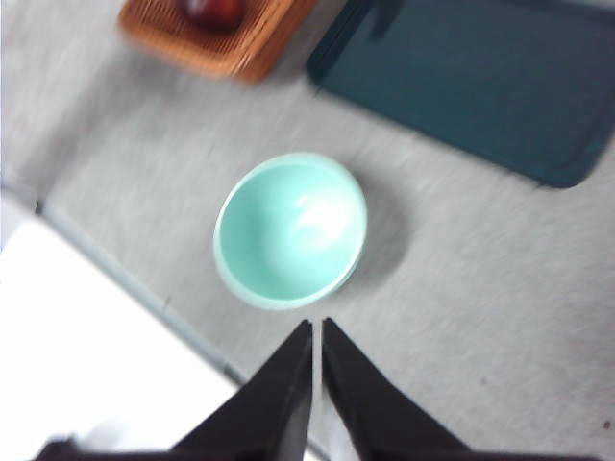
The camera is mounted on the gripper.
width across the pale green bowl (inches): 4.8
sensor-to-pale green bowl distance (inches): 15.1
